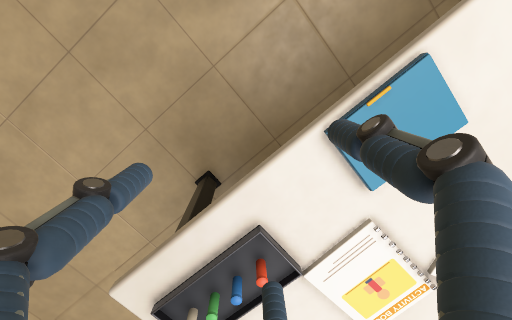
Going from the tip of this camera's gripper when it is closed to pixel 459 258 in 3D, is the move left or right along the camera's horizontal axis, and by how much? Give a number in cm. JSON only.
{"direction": "right", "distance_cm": 4.2}

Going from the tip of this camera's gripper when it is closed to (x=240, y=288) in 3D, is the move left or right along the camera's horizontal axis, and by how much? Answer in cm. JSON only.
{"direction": "left", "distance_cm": 3.0}

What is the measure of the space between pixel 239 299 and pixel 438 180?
539mm

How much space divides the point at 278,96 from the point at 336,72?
0.950ft

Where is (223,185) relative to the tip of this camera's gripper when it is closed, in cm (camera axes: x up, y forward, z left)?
(-10.5, 114.5, 16.7)

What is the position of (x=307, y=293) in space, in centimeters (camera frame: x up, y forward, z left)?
(-32.3, 60.4, -12.5)

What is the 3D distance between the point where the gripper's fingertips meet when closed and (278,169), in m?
0.35

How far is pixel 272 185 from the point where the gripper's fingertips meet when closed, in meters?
0.36

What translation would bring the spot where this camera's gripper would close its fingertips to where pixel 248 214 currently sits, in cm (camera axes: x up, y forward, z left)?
(-8.8, 37.1, 1.3)

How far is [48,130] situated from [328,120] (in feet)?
4.40

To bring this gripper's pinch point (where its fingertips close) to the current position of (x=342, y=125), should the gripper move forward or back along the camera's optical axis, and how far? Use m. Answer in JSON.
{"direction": "back", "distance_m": 0.032}

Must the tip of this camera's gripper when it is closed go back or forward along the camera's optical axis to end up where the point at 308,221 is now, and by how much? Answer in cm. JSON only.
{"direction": "forward", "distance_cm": 38.2}

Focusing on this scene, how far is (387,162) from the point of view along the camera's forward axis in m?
0.09

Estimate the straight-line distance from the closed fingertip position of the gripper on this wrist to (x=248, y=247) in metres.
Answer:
0.42

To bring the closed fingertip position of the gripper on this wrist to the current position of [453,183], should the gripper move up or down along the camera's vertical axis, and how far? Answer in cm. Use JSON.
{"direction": "up", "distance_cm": 2.3}

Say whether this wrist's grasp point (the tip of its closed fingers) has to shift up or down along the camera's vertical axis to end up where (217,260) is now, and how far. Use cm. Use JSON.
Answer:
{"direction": "down", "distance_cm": 19.0}

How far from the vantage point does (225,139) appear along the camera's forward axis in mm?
1238

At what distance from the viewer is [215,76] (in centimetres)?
115.1

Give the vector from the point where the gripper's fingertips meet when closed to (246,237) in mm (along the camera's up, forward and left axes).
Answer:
(-137, 371, 17)

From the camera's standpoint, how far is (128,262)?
1427 mm
